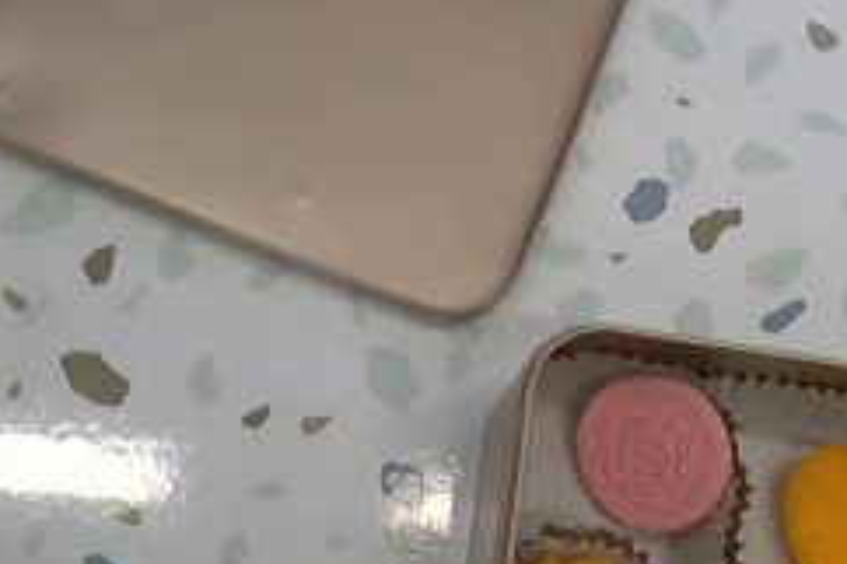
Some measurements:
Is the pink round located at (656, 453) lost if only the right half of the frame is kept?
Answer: no
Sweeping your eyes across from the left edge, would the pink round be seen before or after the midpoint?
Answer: after
